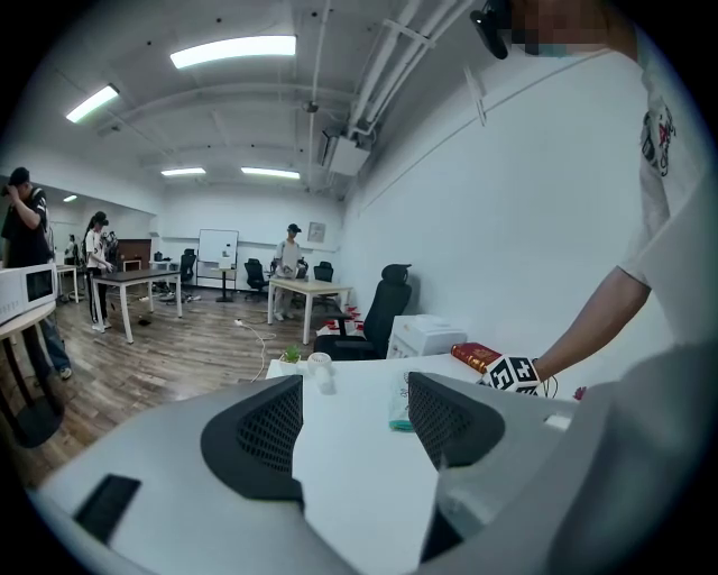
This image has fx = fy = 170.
Query: What's the distance to the pouch at x=401, y=407 from the camera position? I need it in m. Digits only.
Result: 0.34
Query: Between the spot at x=368, y=407 and the pouch at x=401, y=407, how far is it? I need it in m. Digits only.
Result: 0.08
Query: camera to the spot at x=246, y=225 distance pls
I need it in m. Digits only.
Result: 4.15
Query: The spot at x=387, y=286 — depth? I need it in m. Digits only.
Result: 1.41
Query: How far off is the spot at x=344, y=334 from whoever took this picture? I need it in m. Digits only.
Result: 1.58
